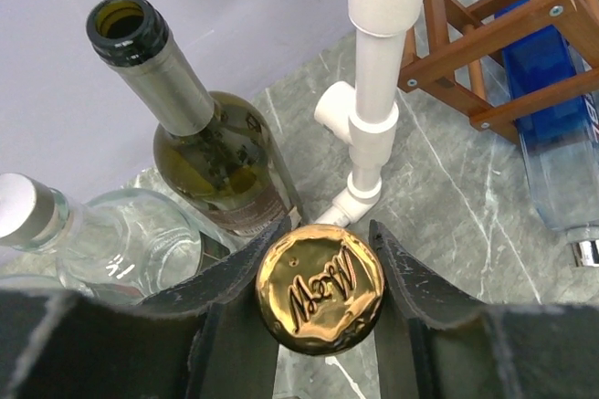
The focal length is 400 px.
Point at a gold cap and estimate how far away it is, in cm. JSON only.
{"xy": [320, 278], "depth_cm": 9.7}
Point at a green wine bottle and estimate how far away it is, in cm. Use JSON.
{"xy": [218, 157], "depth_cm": 23.0}
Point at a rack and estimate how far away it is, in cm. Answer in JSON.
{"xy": [572, 4], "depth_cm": 22.9}
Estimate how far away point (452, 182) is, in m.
0.435
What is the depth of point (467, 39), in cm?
26.1
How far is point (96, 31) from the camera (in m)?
0.148
